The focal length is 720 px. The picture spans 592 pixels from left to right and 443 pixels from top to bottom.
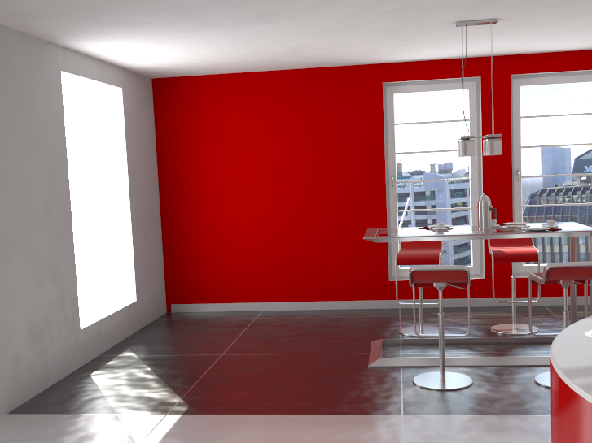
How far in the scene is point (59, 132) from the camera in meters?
5.71

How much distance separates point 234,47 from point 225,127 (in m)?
1.71

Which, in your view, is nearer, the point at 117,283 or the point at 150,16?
the point at 150,16

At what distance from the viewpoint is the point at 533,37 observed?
6.44 m

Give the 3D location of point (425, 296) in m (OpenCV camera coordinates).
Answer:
(1.39, 0.80, 7.71)

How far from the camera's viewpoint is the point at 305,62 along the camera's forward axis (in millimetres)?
7323

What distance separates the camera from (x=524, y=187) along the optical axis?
7604 millimetres

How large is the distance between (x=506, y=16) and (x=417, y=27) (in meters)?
0.67

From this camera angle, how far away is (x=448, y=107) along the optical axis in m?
7.65

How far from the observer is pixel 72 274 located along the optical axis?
5.83m

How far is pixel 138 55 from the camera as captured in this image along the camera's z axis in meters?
6.43

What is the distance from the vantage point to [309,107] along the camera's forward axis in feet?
25.4

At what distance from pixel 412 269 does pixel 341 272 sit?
3.04 m

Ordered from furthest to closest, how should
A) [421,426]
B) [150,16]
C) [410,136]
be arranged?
[410,136], [150,16], [421,426]

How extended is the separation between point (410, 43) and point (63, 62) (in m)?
2.96

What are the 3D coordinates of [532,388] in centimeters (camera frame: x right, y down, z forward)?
(158, 112, 481)

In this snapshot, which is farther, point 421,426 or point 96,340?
point 96,340

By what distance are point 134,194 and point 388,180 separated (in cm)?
268

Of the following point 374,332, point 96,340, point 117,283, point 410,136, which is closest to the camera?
point 96,340

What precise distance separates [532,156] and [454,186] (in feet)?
2.80

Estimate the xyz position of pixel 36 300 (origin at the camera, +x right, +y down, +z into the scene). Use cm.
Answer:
(-188, 57, 522)

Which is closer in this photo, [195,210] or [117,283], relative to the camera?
[117,283]

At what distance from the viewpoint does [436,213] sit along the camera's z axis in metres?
7.75
